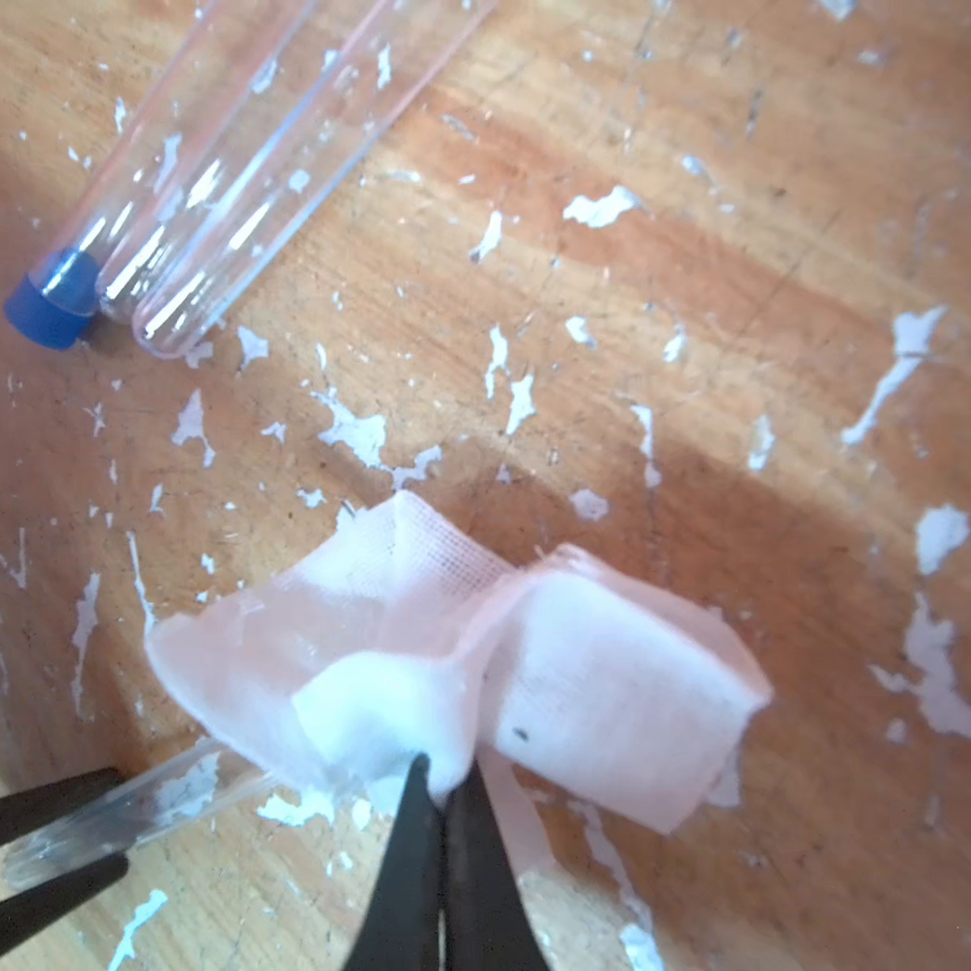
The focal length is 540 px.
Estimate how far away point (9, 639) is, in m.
0.157
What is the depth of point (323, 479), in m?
0.119
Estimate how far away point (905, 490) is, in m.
0.083
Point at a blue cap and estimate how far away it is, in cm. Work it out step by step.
Pixel: (49, 308)
Endpoints: (27, 337), (91, 256)
Span in pixels = sqrt((91 - 27)^2 + (337 - 256)^2) = 103 px
Real span ≈ 2.3 cm
Distance from the camera = focal length * real span / span in pixels = 540 * 2.3 / 103 = 12.1 cm
